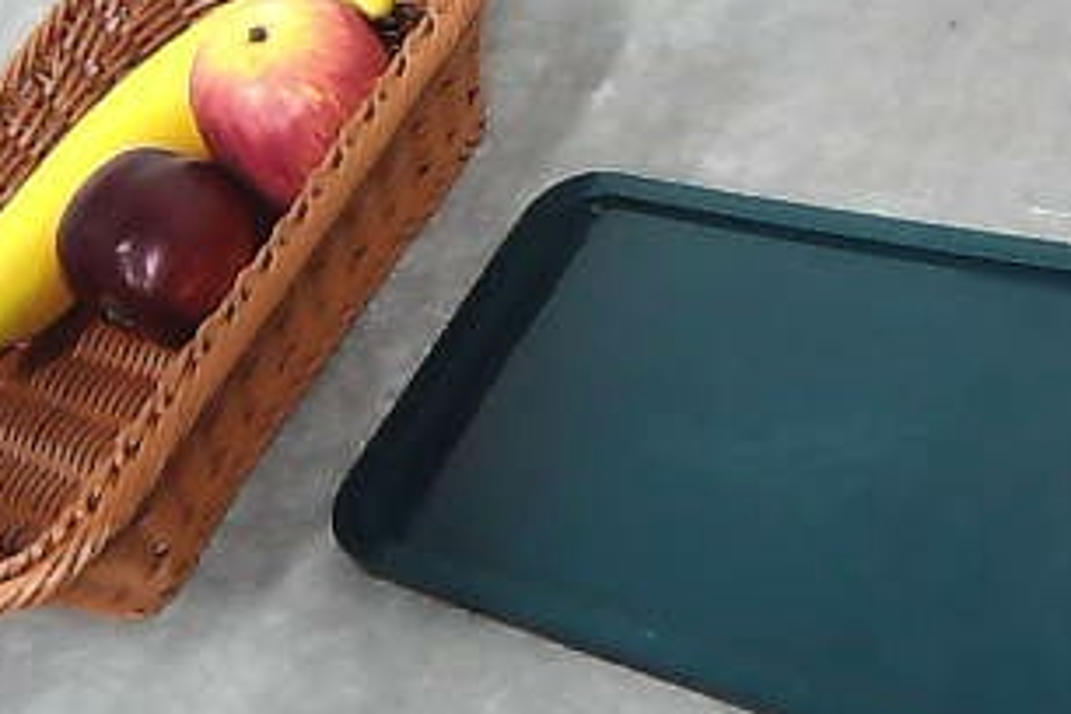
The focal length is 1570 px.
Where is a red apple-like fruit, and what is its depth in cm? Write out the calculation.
Pixel: (281, 85)
Edge pixels: (217, 160), (348, 1)
Apparent span = √((348 − 217)² + (160 − 1)²) = 206 px
Actual span ≈ 7.0 cm
Depth = focal length × actual span ÷ apparent span = 1570 × 7.0 ÷ 206 = 53.3 cm
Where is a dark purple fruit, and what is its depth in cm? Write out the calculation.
Pixel: (162, 243)
Edge pixels: (102, 313), (211, 163)
Apparent span = √((211 − 102)² + (313 − 163)²) = 185 px
Actual span ≈ 6.1 cm
Depth = focal length × actual span ÷ apparent span = 1570 × 6.1 ÷ 185 = 51.8 cm
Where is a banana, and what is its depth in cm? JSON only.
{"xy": [36, 232], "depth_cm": 54.9}
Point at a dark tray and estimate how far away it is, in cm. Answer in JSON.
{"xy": [841, 477], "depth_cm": 44.6}
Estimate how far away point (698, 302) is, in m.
0.50
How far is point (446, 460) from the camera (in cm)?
50.0
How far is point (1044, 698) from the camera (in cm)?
38.9
